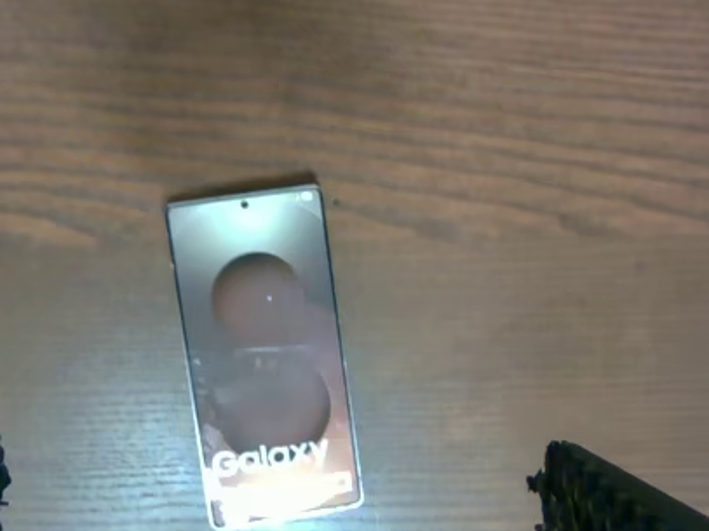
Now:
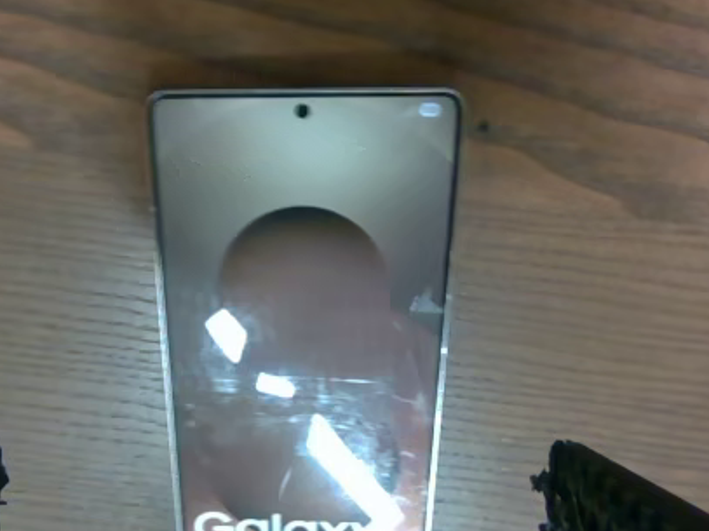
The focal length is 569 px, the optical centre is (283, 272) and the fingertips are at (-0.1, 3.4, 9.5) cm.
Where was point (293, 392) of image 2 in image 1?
[261, 364]
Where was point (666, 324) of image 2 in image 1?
[455, 294]
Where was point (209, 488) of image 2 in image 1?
[219, 435]
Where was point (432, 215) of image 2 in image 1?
[318, 248]
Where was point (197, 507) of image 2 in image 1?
[213, 450]
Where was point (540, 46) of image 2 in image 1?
[354, 161]
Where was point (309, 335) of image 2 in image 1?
[264, 326]
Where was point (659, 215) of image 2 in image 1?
[434, 235]
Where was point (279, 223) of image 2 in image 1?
[240, 263]
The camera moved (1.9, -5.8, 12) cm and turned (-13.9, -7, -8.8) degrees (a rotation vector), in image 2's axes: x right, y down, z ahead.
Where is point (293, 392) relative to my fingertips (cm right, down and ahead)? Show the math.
Same point in image 1: (261, 364)
Lens distortion: small
With the camera's turn undone = (261, 364) rotated by (13.9, 7, 8.8) degrees = (327, 226)
Disparity in y = 226 - 392 = -166 px
Pixels from centre = 226 - 272 = -46 px
Depth = (focal length * move down - pixels from centre * move ahead) / disparity = (569 * (-5.8) - (-46) * 12) / (-166) = (-3300.2 - (-552)) / (-166) = -2748.2 / (-166) = 16.6 cm
Right of the camera = (x - centre x) * depth / focal length = (293 - 283) * 16.6 / 569 = 0.3 cm
Down from the camera = (y - centre y) * depth / focal length = (392 - 272) * 16.6 / 569 = 3.5 cm
Offset = (right, down, depth) - fingertips = (0.3, 3.5, 16.6) - (-0.1, 3.4, 9.5) = (0.4, 0.1, 7.1) cm
Between the fingers? no
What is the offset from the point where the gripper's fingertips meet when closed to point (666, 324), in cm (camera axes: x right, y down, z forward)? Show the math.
Same point in image 1: (455, 294)
Lens distortion: small
With the camera's turn undone = (455, 294) rotated by (13.9, 7, 8.8) degrees = (543, 186)
Disparity in y = 186 - 324 = -138 px
Pixels from centre = 186 - 272 = -86 px
Depth = (focal length * move down - pixels from centre * move ahead) / disparity = (569 * (-5.8) - (-86) * 12) / (-138) = (-3300.2 - (-1032)) / (-138) = -2268.2 / (-138) = 16.4 cm
Right of the camera: about 11.2 cm
Down from the camera: about 1.5 cm
Offset = (right, down, depth) - fingertips = (11.2, 1.5, 16.4) - (-0.1, 3.4, 9.5) = (11.3, -1.9, 6.9) cm
Between the fingers? no
